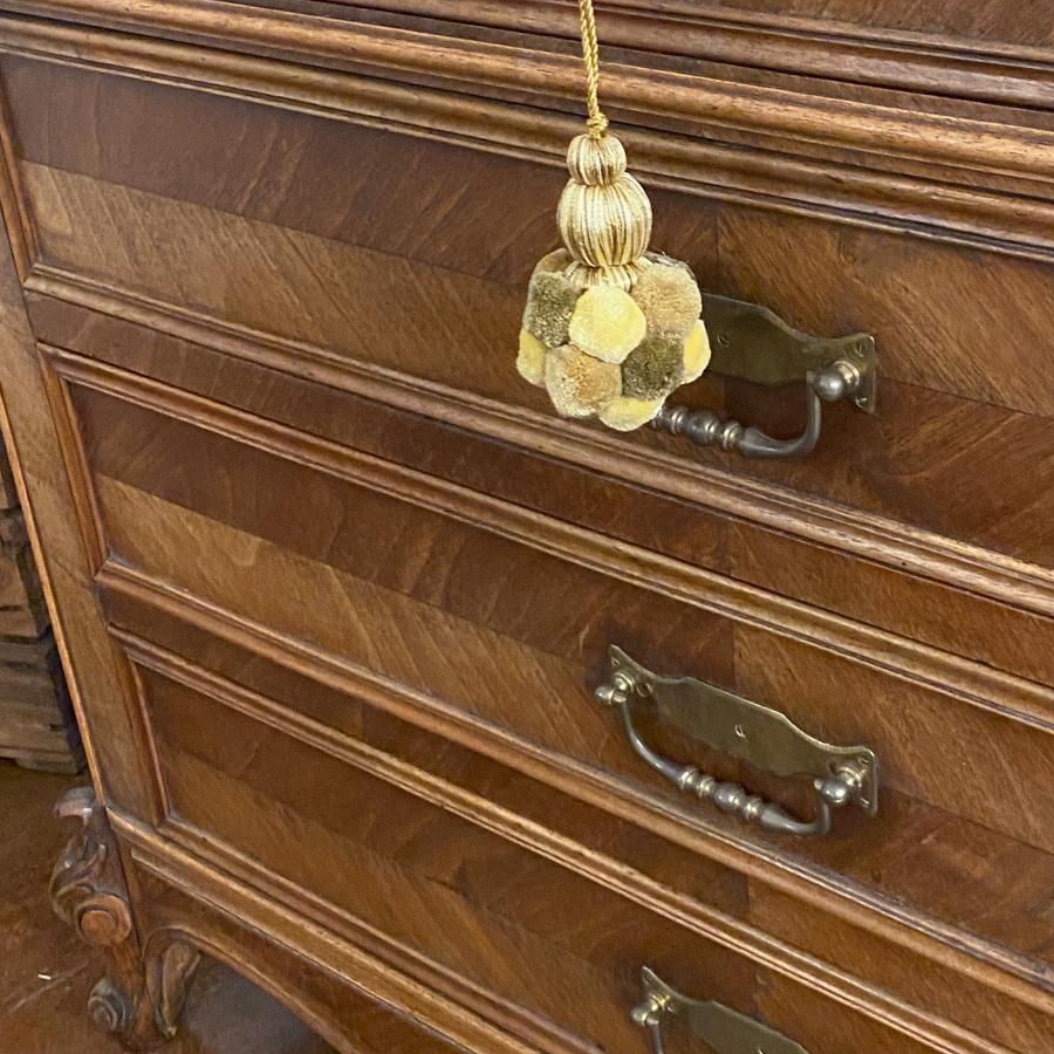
How much is the distance from the carved scroll foot at 116,930 to the brass drawer pull at 739,740? Measure in inches.
Answer: 23.5 inches.
the depth at the brass drawer pull at 739,740? Measure in inches.
Answer: 34.7 inches.
What depth does the camera see the carved scroll foot at 116,930 at? Measure in inches.
Answer: 51.4 inches.
depth from camera for the spot at 839,125
Measure in inches.
Answer: 28.7 inches.
Which is nearest the camera out of the spot at 326,204 and the spot at 102,658?
Answer: The spot at 326,204.
Is the separation between the spot at 871,159 and the camera under 20 inches? Write 1 for yes and 0 for no.
Answer: 0
How far apart, point to point, are the spot at 326,204 and the spot at 839,125? Measure in inches.
Answer: 11.1 inches.
